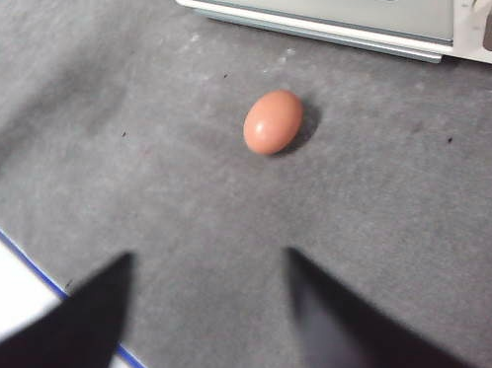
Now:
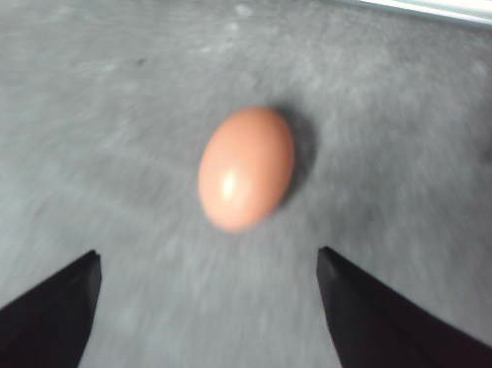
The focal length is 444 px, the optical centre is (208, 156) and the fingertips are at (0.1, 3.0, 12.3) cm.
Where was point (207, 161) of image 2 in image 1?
[249, 117]
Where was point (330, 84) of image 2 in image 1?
[333, 90]
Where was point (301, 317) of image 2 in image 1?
[290, 208]
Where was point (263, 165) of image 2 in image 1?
[280, 115]
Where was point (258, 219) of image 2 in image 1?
[273, 150]
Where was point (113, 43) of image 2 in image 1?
[210, 65]
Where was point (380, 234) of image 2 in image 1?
[346, 167]
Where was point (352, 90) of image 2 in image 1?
[345, 94]
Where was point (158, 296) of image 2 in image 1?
[208, 196]
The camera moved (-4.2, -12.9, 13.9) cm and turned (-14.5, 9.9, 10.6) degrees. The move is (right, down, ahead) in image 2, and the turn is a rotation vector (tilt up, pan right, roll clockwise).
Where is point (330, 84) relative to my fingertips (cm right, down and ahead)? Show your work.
Match in image 1: (333, 90)
Lens distortion: small
Without the rotation = (333, 90) rotated by (14.5, -9.9, -10.6) degrees = (234, -44)
Shift in y = -44 - 84 = -128 px
Pixels from centre = -44 - 156 = -200 px
Depth = (focal length * move down - pixels from centre * move ahead) / shift = (444 * (-12.9) - (-200) * 13.9) / (-128) = (-5727.6 - (-2780)) / (-128) = -2947.6 / (-128) = 23.0 cm
Right of the camera = (x - centre x) * depth / focal length = (330 - 208) * 23.0 / 444 = 6.3 cm
Down from the camera = (y - centre y) * depth / focal length = (84 - 156) * 23.0 / 444 = -3.7 cm
Offset = (right, down, depth) - fingertips = (6.3, -3.7, 23.0) - (0.1, 3.0, 12.3) = (6.2, -6.7, 10.7) cm
Between the fingers? no
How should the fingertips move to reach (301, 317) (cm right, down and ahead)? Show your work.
Match in image 1: (290, 208)
Lens distortion: small
Without the rotation = (290, 208) rotated by (14.5, -9.9, -10.6) degrees = (210, 87)
Shift in y = 87 - 317 = -230 px
Pixels from centre = 87 - 156 = -69 px
Depth = (focal length * move down - pixels from centre * move ahead) / shift = (444 * (-12.9) - (-69) * 13.9) / (-230) = (-5727.6 - (-959.1)) / (-230) = -4768.5 / (-230) = 20.7 cm
Right of the camera = (x - centre x) * depth / focal length = (301 - 208) * 20.7 / 444 = 4.3 cm
Down from the camera = (y - centre y) * depth / focal length = (317 - 156) * 20.7 / 444 = 7.5 cm
Offset = (right, down, depth) - fingertips = (4.3, 7.5, 20.7) - (0.1, 3.0, 12.3) = (4.2, 4.5, 8.4) cm
Between the fingers? no
